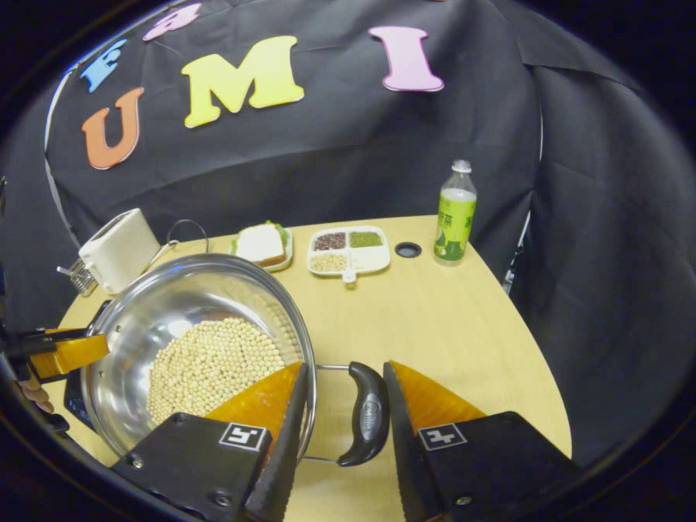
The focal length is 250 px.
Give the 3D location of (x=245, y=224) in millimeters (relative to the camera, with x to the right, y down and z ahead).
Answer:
(-329, -136, 745)

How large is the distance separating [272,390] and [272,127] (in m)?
0.704

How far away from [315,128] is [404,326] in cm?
59.6

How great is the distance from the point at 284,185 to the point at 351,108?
319 millimetres

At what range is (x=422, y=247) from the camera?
0.510 metres

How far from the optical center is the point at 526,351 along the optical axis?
0.275m

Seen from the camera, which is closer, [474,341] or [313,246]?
[474,341]

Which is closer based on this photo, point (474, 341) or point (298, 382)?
point (298, 382)

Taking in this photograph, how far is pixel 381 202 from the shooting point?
735 mm

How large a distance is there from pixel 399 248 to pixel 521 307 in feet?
2.273

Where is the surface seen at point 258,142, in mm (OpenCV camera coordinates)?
(-249, -382, 597)

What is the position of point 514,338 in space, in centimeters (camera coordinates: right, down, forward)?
(25.3, 12.9, 29.9)

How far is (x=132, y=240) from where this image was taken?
476mm

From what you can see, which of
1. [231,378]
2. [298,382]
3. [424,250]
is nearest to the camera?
[298,382]

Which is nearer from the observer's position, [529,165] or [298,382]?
[298,382]

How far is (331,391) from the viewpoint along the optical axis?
26.9 cm

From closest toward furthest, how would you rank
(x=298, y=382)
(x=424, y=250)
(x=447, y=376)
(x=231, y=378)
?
1. (x=298, y=382)
2. (x=231, y=378)
3. (x=447, y=376)
4. (x=424, y=250)

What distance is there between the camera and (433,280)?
1.392ft

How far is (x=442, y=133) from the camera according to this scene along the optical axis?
1.948 feet

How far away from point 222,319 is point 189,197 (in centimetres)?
64.3

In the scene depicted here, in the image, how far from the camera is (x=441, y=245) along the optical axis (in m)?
0.430

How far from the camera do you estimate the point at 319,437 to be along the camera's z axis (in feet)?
0.705

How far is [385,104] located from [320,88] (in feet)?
0.604
